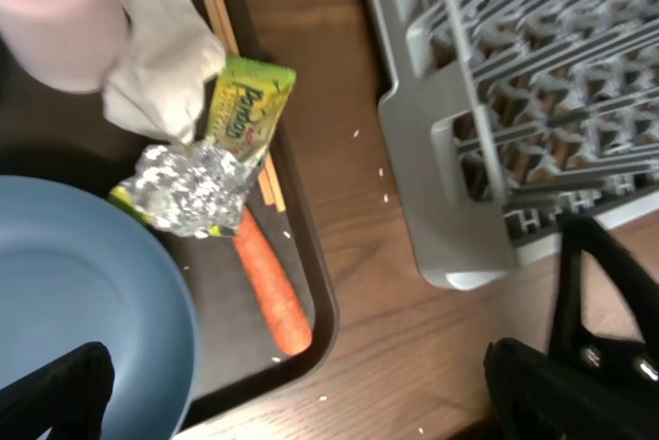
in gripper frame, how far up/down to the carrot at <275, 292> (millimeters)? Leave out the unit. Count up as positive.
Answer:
-94
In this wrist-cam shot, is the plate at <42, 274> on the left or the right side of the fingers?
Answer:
left
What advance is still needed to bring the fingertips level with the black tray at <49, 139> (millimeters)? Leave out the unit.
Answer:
185
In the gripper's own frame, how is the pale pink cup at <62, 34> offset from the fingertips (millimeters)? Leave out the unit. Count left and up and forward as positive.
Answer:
125, 69, 158
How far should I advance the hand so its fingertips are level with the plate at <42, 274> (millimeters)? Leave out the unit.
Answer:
141
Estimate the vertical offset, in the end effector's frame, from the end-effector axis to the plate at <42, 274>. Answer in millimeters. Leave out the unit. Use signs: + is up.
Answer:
-70
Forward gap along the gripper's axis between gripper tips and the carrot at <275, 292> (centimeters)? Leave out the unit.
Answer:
15.6
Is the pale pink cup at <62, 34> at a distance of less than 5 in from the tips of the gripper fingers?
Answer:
no
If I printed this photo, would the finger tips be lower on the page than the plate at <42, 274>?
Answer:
yes
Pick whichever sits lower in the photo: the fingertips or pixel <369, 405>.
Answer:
pixel <369, 405>
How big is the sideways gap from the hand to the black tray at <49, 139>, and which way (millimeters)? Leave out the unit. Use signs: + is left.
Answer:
166
